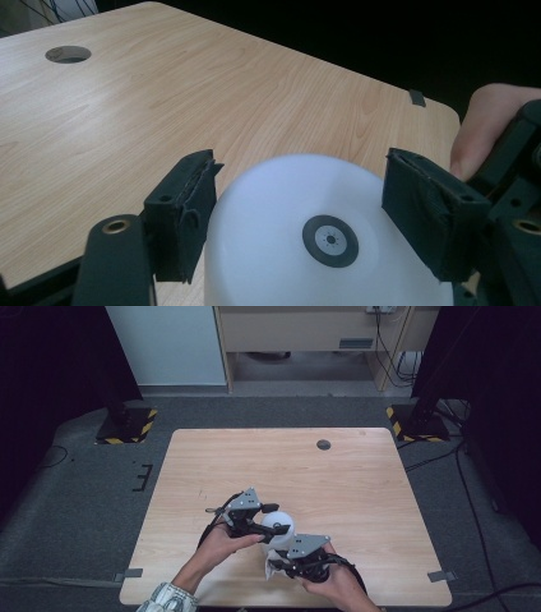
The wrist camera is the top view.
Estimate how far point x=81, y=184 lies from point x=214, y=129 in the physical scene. Somewhere around 0.132 meters.
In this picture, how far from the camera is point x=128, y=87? That's 0.330 meters.
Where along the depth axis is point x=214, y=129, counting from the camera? Close to 0.303 meters.
